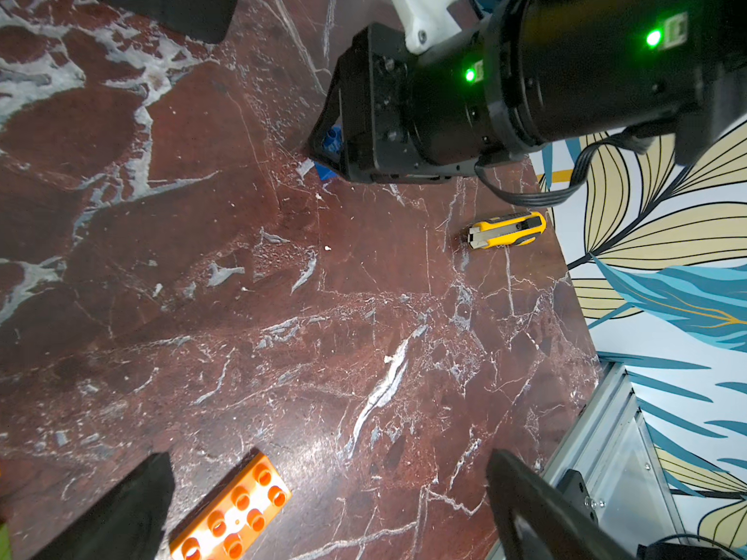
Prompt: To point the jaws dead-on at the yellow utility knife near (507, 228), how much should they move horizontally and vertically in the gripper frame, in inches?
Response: right: 8.2 in, down: 1.2 in

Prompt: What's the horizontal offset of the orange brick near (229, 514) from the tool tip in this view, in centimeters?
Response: left: 5.6 cm

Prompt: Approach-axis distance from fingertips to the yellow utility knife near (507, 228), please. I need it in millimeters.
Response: approx. 300 mm

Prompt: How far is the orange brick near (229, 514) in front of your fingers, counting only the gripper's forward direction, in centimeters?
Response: approx. 4.7 cm

